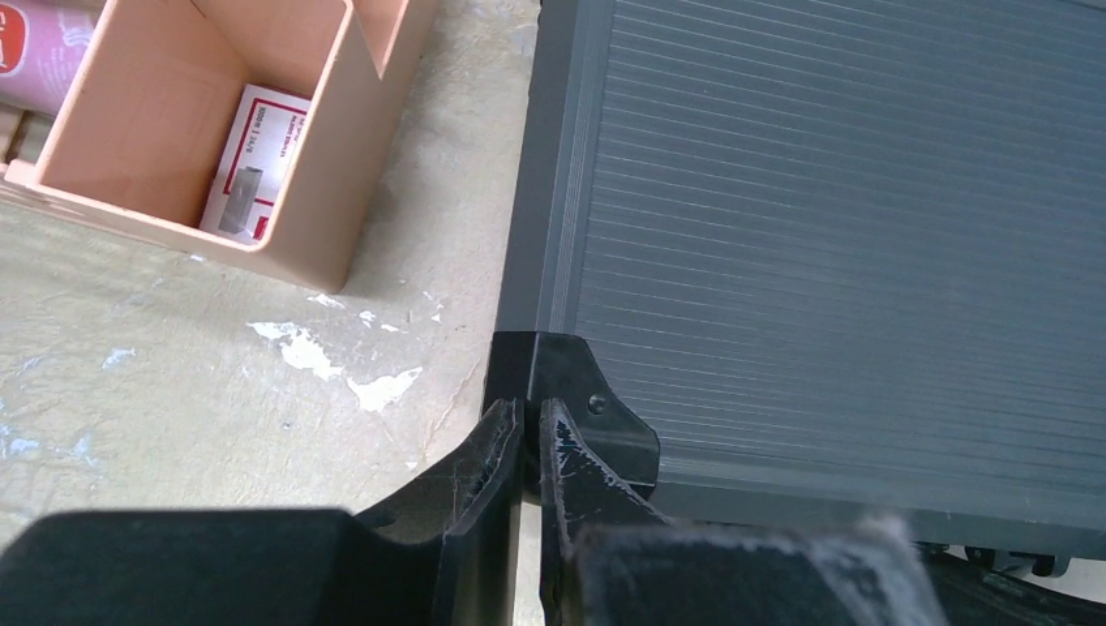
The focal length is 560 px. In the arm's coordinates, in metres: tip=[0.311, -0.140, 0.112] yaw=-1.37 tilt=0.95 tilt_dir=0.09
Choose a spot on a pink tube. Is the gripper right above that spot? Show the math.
Pink tube: at (47, 29)
Going straight down, the gripper lands at: (532, 413)
Offset right in the image ≈ -0.164 m
Offset up in the image ≈ 0.128 m
Image right, in the arm's axes = (cos(yaw), sin(yaw)) = (cos(-1.37), sin(-1.37)) = (0.199, -0.980)
Image up, in the arm's axes = (-sin(yaw), cos(yaw)) = (0.980, 0.199)
Move = offset right * image right + offset up * image up = -0.164 * (0.199, -0.980) + 0.128 * (0.980, 0.199) = (0.093, 0.186) m
Target = tip + move = (0.311, -0.140) + (0.093, 0.186) = (0.404, 0.046) m
Length of the move = sqrt(0.093^2 + 0.186^2) = 0.208 m
Lined up (within 0.02 m)? 0.208 >= 0.02, so no
